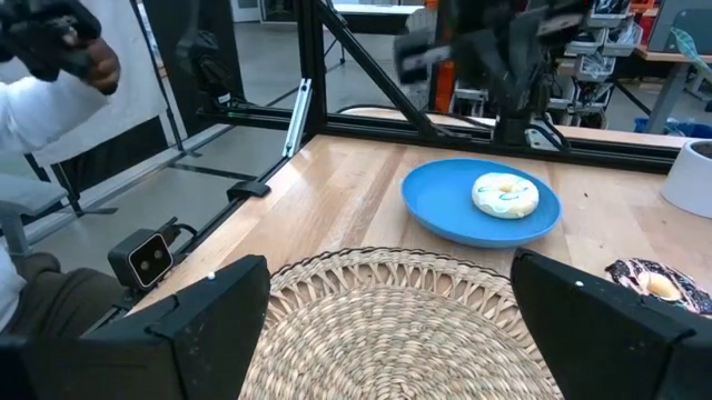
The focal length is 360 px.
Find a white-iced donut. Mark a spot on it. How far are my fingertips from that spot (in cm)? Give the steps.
Where the fingertips would meet: at (392, 263), depth ≈ 10.9 cm
White-iced donut: at (506, 195), depth ≈ 43.9 cm
Forward = object depth − fingertip depth = 43.9 − 10.9 = 33.0 cm
Right of the fingertips ≈ 17.1 cm
Down from the fingertips ≈ -2.7 cm
Total distance = √(forward² + right² + down²) = √(33.0² + 17.1² + (-2.7)²) = 37.3 cm
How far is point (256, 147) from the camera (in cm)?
279.5
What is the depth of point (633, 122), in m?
2.544
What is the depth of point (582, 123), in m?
1.967
